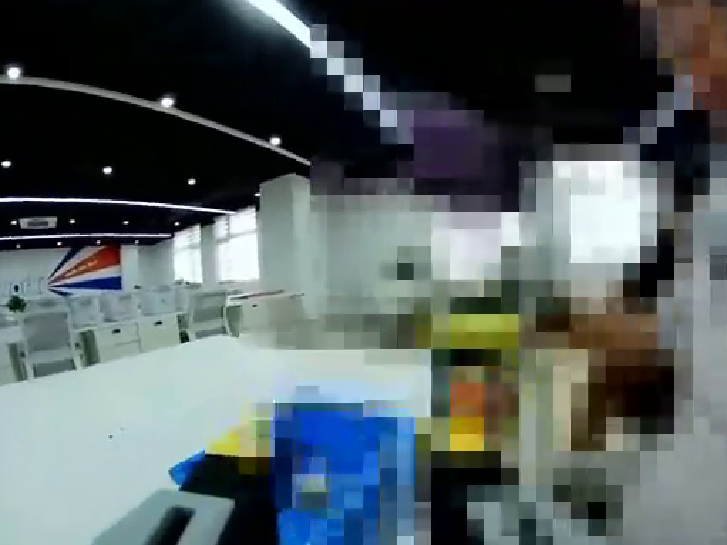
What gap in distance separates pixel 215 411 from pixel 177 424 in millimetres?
84

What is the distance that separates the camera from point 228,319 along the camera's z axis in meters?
2.833

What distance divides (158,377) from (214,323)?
2.143m

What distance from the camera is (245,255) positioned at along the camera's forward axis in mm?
5052

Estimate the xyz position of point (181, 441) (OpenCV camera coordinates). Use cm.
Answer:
(-28.1, 26.1, 34.7)

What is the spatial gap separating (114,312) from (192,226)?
4191 millimetres

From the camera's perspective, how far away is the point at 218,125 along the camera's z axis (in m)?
2.688

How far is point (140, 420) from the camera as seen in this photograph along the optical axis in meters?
0.385

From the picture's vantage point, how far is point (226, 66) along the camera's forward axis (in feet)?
6.211

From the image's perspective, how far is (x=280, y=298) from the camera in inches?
143.23

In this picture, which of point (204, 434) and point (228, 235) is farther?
point (228, 235)

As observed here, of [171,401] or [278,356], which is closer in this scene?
[171,401]

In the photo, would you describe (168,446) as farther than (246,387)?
No

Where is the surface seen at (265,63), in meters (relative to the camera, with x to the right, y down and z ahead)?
(-0.810, -1.804, 2.007)

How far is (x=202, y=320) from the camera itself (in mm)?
2442

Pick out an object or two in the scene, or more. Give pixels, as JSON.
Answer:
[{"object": "blue box", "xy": [313, 487]}, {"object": "table", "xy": [43, 437]}]

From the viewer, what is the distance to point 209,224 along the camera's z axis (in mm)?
5320

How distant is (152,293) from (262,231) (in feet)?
8.382
